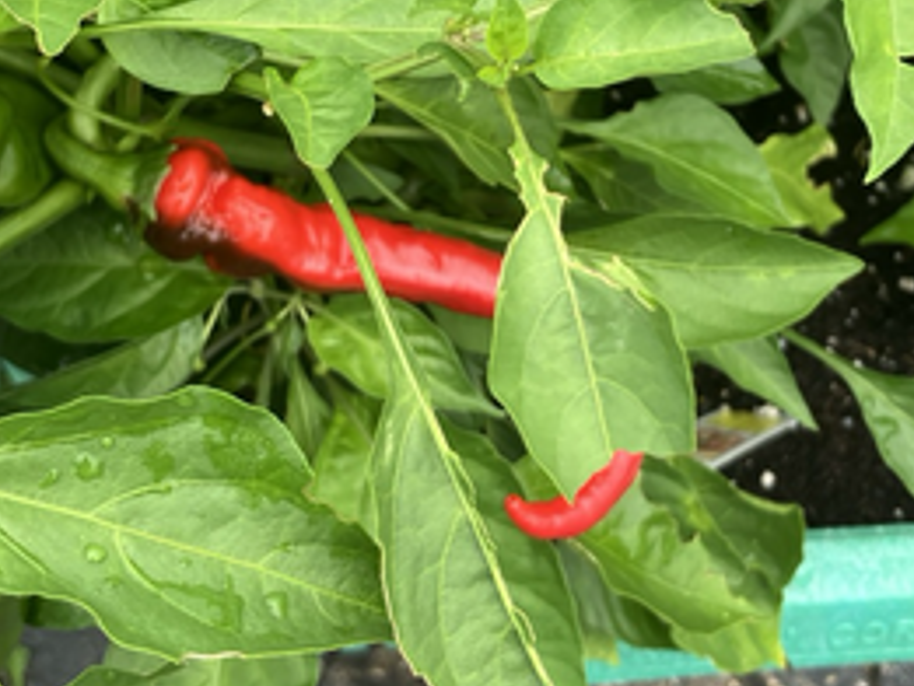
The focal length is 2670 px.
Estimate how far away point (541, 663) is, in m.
0.682
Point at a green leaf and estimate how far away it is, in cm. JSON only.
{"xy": [145, 523], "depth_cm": 64.6}
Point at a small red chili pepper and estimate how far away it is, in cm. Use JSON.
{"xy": [327, 260], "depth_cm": 77.3}
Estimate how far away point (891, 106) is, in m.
0.619
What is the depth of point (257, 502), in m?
0.656
